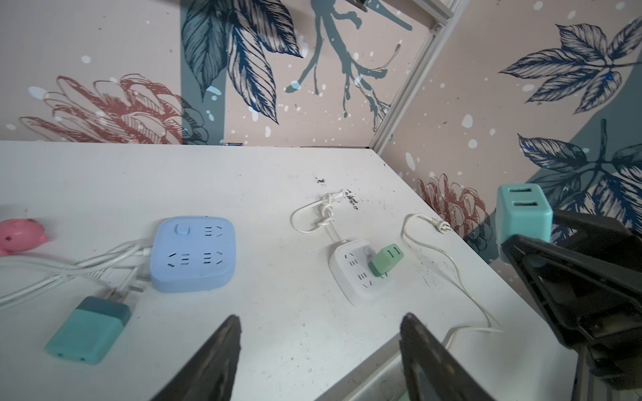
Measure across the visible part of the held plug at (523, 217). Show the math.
Actual size ≈ 3.9 cm
Edge pixels: (521, 184), (525, 236)
Size in the image = sqrt((525 - 521)^2 + (236 - 184)^2) = 52 px
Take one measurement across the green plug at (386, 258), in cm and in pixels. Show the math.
Actual size ≈ 5.8 cm
Edge pixels: (371, 271), (399, 248)
Size in the image = sqrt((399 - 371)^2 + (271 - 248)^2) = 36 px
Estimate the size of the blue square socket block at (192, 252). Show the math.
Actual size ≈ 9.9 cm
Edge pixels: (192, 216), (192, 291)
Size in the image = 291 - 216 = 75 px
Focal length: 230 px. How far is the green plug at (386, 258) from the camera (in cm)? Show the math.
Depth = focal length * actual size / size in the image = 230 * 5.8 / 36 = 37.1 cm
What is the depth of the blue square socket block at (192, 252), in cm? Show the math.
Depth = focal length * actual size / size in the image = 230 * 9.9 / 75 = 30.4 cm
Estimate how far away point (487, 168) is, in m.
0.61
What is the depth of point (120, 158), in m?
0.39
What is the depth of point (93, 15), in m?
0.33
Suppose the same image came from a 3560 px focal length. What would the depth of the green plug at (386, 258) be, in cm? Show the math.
Depth = focal length * actual size / size in the image = 3560 * 5.8 / 36 = 573.6 cm
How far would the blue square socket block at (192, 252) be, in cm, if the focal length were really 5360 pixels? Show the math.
Depth = focal length * actual size / size in the image = 5360 * 9.9 / 75 = 707.5 cm
